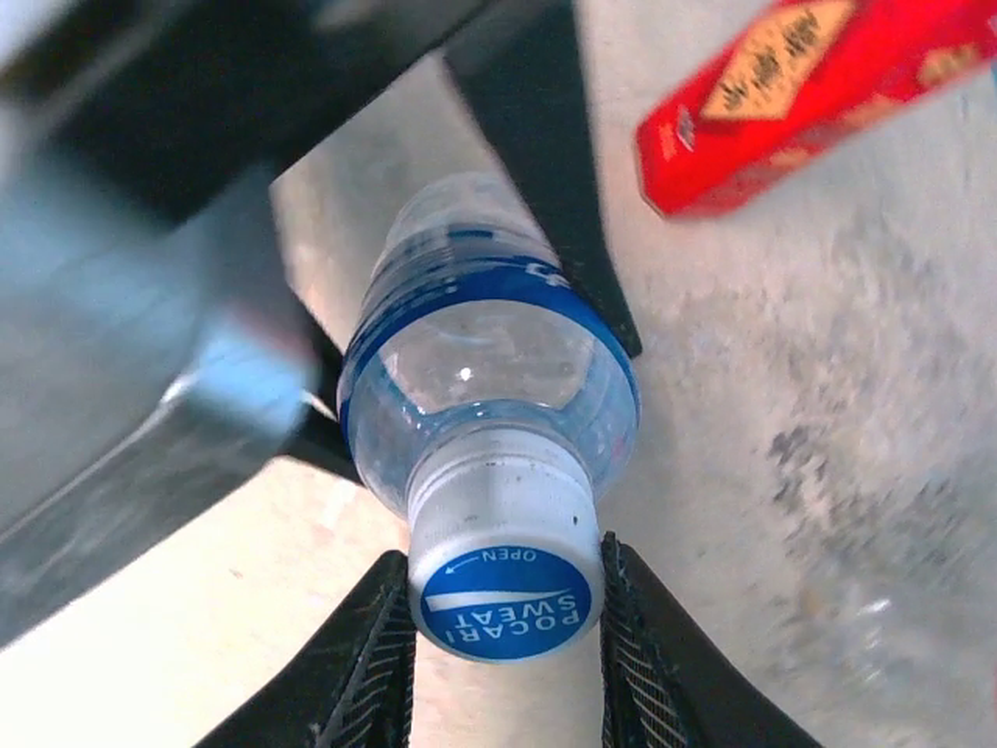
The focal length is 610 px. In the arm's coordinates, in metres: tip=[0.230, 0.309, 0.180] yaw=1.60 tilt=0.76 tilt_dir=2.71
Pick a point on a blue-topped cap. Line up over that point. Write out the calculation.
Blue-topped cap: pixel (502, 582)
Going straight down, the gripper lands at: (508, 578)
Error right in the image ≈ -0.004 m
Error up in the image ≈ 0.001 m
Image right, in the arm's axes = (cos(yaw), sin(yaw)) = (cos(1.60), sin(1.60)) = (-0.029, 1.000)
Image up, in the arm's axes = (-sin(yaw), cos(yaw)) = (-1.000, -0.029)
Move = error right * image right + error up * image up = -0.004 * (-0.029, 1.000) + 0.001 * (-1.000, -0.029) = (-0.001, -0.004) m
New position = tip + move = (0.230, 0.309) + (-0.001, -0.004) = (0.229, 0.305) m
Length of the move = sqrt((-0.001)^2 + (-0.004)^2) = 0.004 m
Lined up to begin with (within 0.02 m)? 0.004 < 0.02, so yes
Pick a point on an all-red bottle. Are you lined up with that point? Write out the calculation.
All-red bottle: pixel (810, 86)
Going straight down, the gripper lands at: (508, 578)
Error right in the image ≈ 0.152 m
Error up in the image ≈ 0.166 m
Image right, in the arm's axes = (cos(yaw), sin(yaw)) = (cos(1.60), sin(1.60)) = (-0.029, 1.000)
Image up, in the arm's axes = (-sin(yaw), cos(yaw)) = (-1.000, -0.029)
Move = error right * image right + error up * image up = 0.152 * (-0.029, 1.000) + 0.166 * (-1.000, -0.029) = (-0.170, 0.147) m
New position = tip + move = (0.230, 0.309) + (-0.170, 0.147) = (0.060, 0.456) m
Length of the move = sqrt((-0.170)^2 + 0.147^2) = 0.225 m
Lined up (within 0.02 m)? 0.225 >= 0.02, so no
